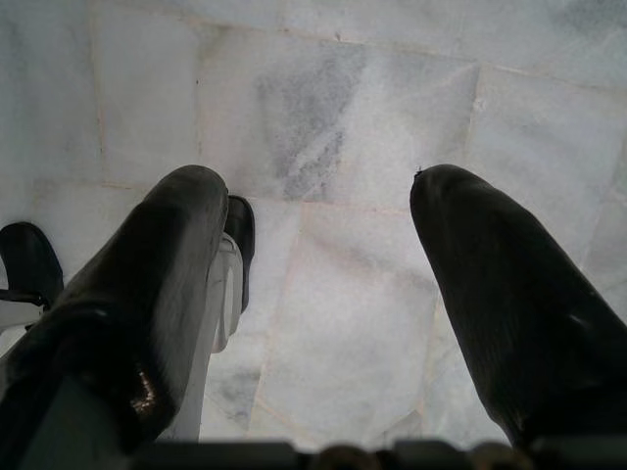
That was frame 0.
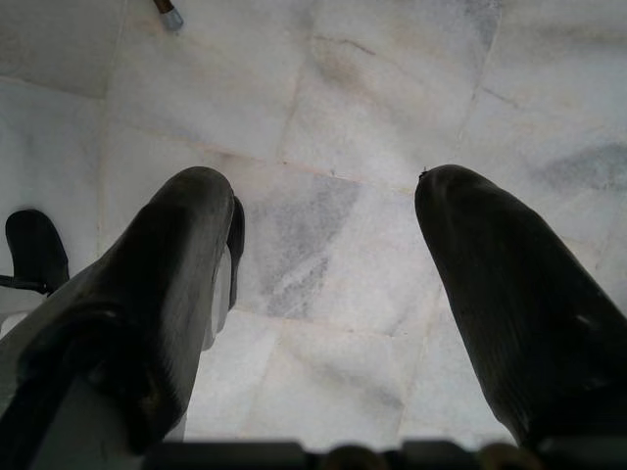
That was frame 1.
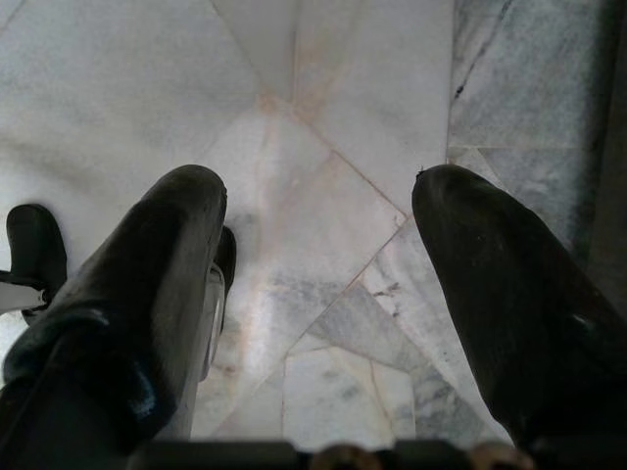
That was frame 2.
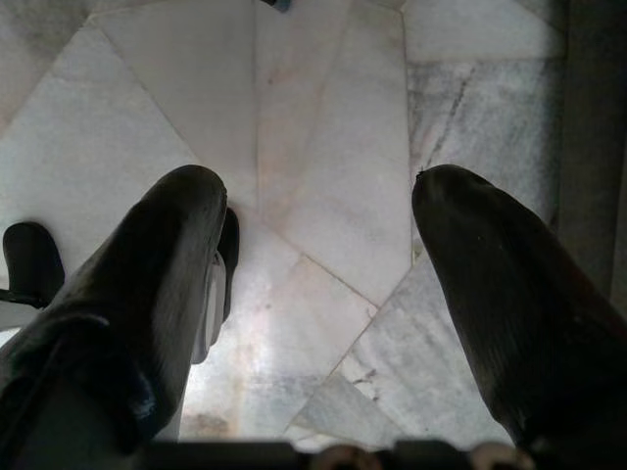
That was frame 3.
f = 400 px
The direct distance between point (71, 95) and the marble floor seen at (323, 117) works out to 384 mm.
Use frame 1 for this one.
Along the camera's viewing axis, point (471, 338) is 79 mm out.
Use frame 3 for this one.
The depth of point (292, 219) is 629 mm.
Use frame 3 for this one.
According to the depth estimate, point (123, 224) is 71 mm from the camera.
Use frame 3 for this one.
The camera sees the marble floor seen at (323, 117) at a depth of 621 mm.
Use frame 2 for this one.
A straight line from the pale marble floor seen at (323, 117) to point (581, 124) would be 430 mm long.
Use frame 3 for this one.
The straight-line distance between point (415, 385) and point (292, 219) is 358 mm.
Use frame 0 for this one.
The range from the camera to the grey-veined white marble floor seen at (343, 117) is 626 mm.
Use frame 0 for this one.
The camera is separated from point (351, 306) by 680 mm.
